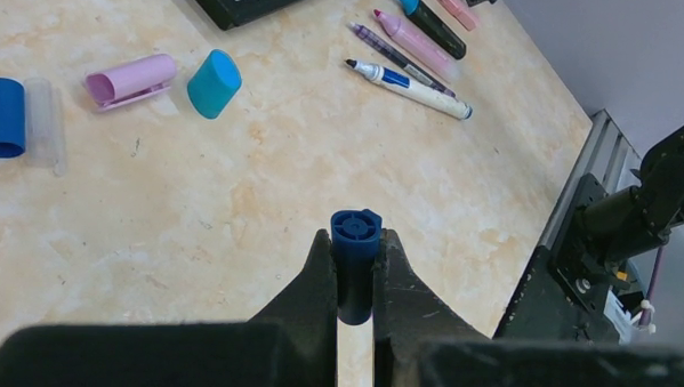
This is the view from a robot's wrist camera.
Find the distance between the spot at (418, 71) and the camera.
A: 849 mm
B: 3310 mm
C: 430 mm
D: 1676 mm
C
Camera distance of the spot at (577, 327)?
A: 85 mm
B: 413 mm
C: 188 mm
D: 909 mm
B
Which of the spot at (228, 300) and the spot at (638, 191) is the camera farther from?
A: the spot at (638, 191)
B: the spot at (228, 300)
A
Let me know the depth of the spot at (408, 62).
A: 91 mm
B: 198 mm
C: 427 mm
D: 42 mm
C
From this vantage point, how far off is the spot at (258, 272)?
A: 2709 mm
B: 568 mm
C: 260 mm
D: 1240 mm
C
